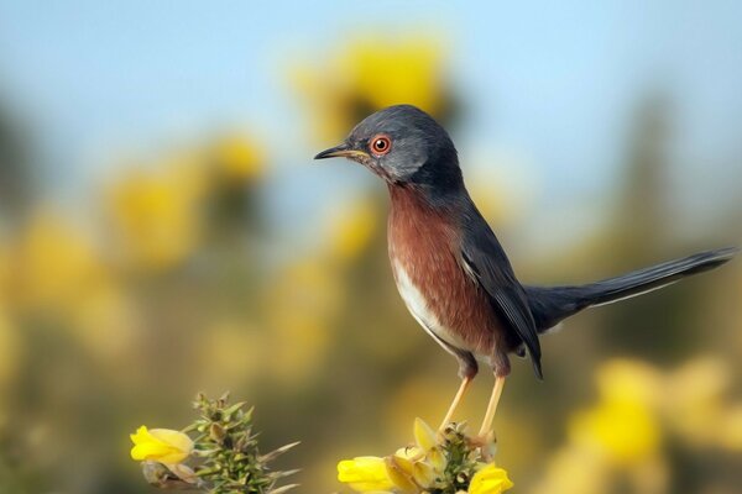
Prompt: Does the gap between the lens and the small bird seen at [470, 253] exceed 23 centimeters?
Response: Yes

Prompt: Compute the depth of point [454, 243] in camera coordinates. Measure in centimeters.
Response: Roughly 48.7 centimeters from the viewpoint.

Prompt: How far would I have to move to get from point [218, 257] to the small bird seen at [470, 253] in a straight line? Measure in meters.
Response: Best guess: 0.243 meters.

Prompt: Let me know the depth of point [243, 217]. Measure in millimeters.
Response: Depth: 702 millimeters.

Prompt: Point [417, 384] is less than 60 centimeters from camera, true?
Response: No

